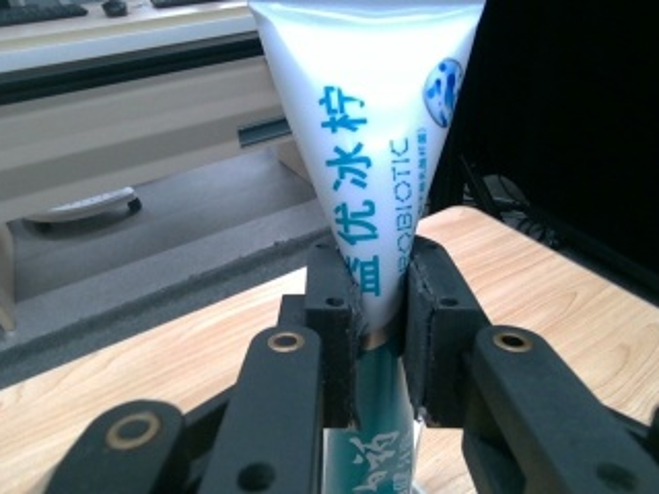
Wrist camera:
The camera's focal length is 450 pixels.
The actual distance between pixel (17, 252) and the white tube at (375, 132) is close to 197.9 centimetres.
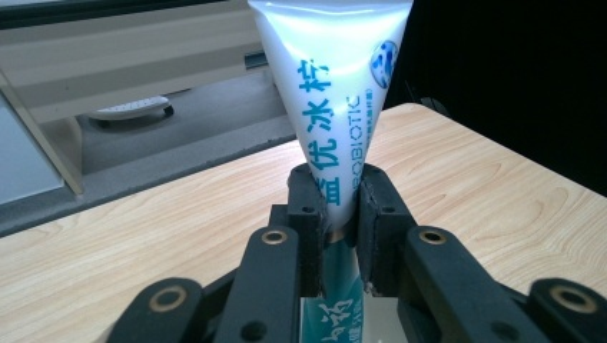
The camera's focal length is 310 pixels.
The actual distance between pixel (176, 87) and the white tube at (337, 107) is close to 134.4 centimetres.
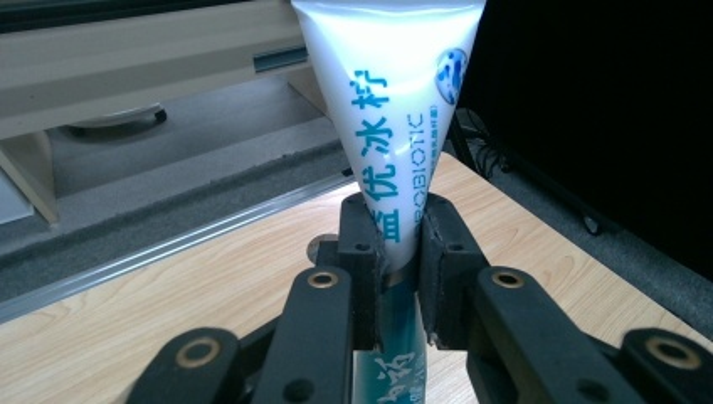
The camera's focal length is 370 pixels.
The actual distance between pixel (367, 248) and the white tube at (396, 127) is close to 2.7 centimetres.
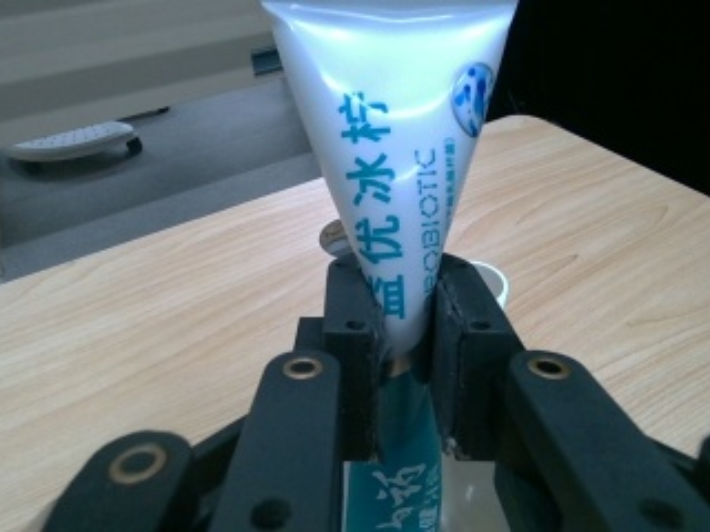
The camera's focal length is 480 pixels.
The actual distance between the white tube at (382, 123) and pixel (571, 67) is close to 154.7 centimetres.
